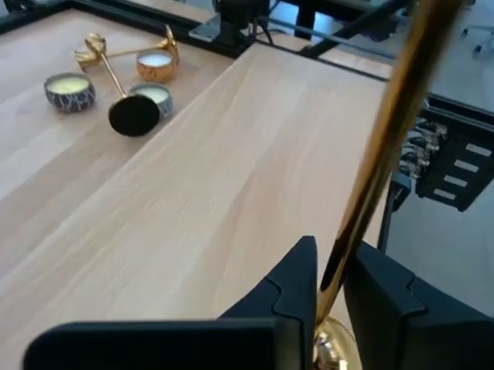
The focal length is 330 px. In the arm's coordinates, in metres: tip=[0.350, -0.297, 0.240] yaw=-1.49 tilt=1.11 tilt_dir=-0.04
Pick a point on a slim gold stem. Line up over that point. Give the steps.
Slim gold stem: at (346, 242)
Where the gripper would land: (271, 343)
Gap right in the picture: about -0.002 m
Gap up in the picture: about -0.012 m, after correcting for the viewing angle (in raw pixels, the point is above the landing spot)
Picture right, in the arm's axes = (cos(yaw), sin(yaw)) = (cos(-1.49), sin(-1.49)) = (0.081, -0.997)
Picture up, in the arm's axes = (-sin(yaw), cos(yaw)) = (0.997, 0.081)
Move = gap right * picture right + gap up * picture up = -0.002 * (0.081, -0.997) + (-0.012) * (0.997, 0.081) = (-0.012, 0.001) m
New position = tip + move = (0.350, -0.297) + (-0.012, 0.001) = (0.338, -0.296) m
Distance to move = sqrt((-0.012)^2 + 0.001^2) = 0.012 m
Lined up before moving (within 0.02 m)? 0.012 < 0.02, so yes
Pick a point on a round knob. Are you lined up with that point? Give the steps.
Round knob: at (333, 347)
Where the gripper would land: (271, 343)
Gap right in the picture: about 0.033 m
Gap up in the picture: about -0.002 m
Picture right, in the arm's axes = (cos(yaw), sin(yaw)) = (cos(-1.49), sin(-1.49)) = (0.081, -0.997)
Picture up, in the arm's axes = (-sin(yaw), cos(yaw)) = (0.997, 0.081)
Move = gap right * picture right + gap up * picture up = 0.033 * (0.081, -0.997) + (-0.002) * (0.997, 0.081) = (0.001, -0.033) m
New position = tip + move = (0.350, -0.297) + (0.001, -0.033) = (0.351, -0.330) m
Distance to move = sqrt(0.001^2 + (-0.033)^2) = 0.033 m
Lined up (within 0.02 m)? 0.033 >= 0.02, so no
